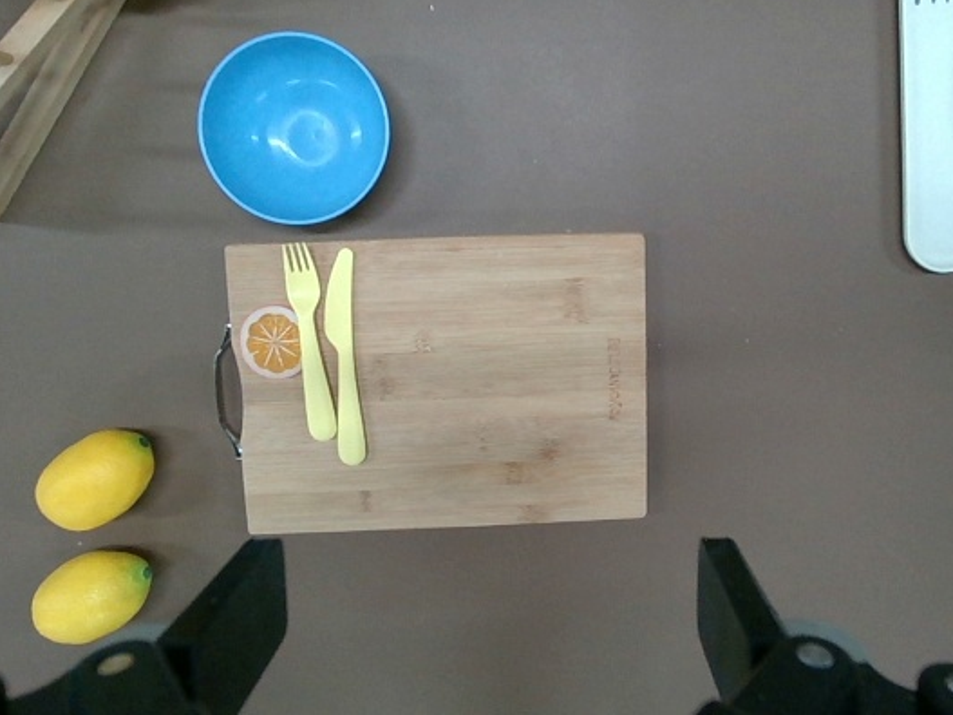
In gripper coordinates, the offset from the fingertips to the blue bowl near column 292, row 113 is 17.6cm left, 16.2cm up and 38.0cm forward.
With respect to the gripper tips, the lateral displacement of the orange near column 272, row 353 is 19.8cm left.
